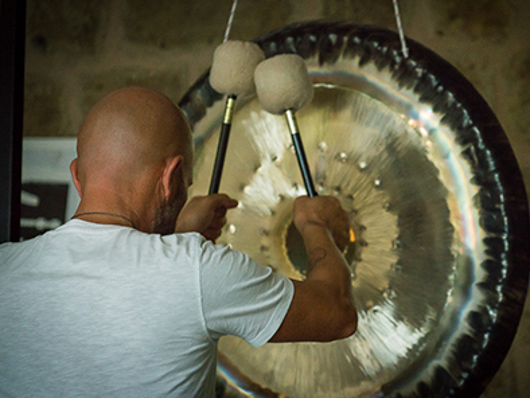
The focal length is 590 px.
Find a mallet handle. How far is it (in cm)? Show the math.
Location: (222, 144)
Opposite edges: (211, 194), (232, 96)
Size in pixels = sqrt((232 - 211)^2 + (194 - 96)^2) = 100 px
Real size ≈ 19.9 cm
Depth = focal length * real size / size in pixels = 590 * 19.9 / 100 = 117.4 cm
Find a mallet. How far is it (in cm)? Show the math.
Location: (234, 86)
Opposite edges: (213, 192), (240, 42)
Size in pixels = sqrt((240 - 213)^2 + (192 - 42)^2) = 152 px
Real size ≈ 29.5 cm
Depth = focal length * real size / size in pixels = 590 * 29.5 / 152 = 114.5 cm
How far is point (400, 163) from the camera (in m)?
1.199
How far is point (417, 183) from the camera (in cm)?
118.7
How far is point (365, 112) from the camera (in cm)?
122.6
